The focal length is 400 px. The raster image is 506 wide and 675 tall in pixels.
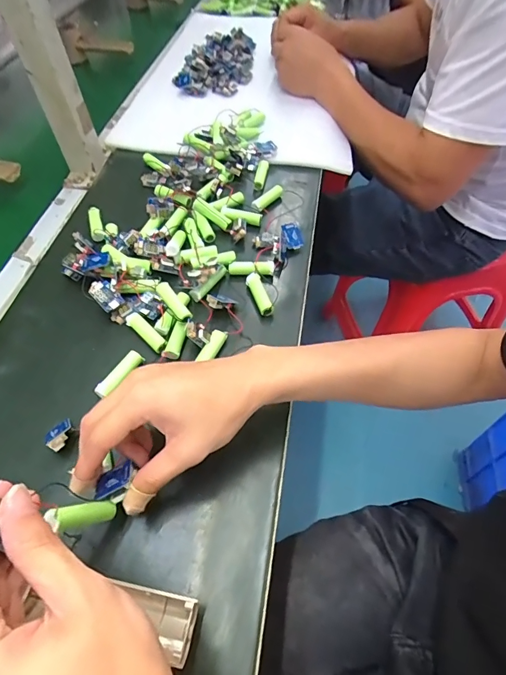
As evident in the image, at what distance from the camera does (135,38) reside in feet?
3.529

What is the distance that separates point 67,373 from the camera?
1.237 feet

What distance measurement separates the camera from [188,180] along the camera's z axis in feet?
1.700

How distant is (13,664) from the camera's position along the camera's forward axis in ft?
0.476

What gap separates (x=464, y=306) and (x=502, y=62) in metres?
0.811

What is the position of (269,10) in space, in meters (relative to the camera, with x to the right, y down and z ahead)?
(0.038, -0.728, 0.895)

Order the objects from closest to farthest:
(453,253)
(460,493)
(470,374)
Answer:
(470,374) → (453,253) → (460,493)

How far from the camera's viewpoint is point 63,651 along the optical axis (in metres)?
0.155

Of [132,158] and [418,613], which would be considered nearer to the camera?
[418,613]

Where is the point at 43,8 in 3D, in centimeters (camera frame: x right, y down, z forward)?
(-21.6, -34.0, 41.5)

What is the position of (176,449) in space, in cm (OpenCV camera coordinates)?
(-5.1, 7.4, 26.5)

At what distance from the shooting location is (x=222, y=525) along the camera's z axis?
11.74 inches

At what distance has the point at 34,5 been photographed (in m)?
0.408

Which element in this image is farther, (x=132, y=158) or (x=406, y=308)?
(x=406, y=308)

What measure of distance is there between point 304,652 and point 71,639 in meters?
0.316

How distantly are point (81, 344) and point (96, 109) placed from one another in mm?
766

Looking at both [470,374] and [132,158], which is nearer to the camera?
[470,374]

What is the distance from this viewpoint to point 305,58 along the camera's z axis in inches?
24.51

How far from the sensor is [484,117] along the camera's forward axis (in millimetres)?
502

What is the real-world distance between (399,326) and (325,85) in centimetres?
59.3

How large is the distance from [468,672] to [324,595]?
0.424 ft

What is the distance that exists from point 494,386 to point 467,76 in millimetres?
395

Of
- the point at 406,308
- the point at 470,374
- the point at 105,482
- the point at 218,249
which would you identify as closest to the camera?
the point at 105,482
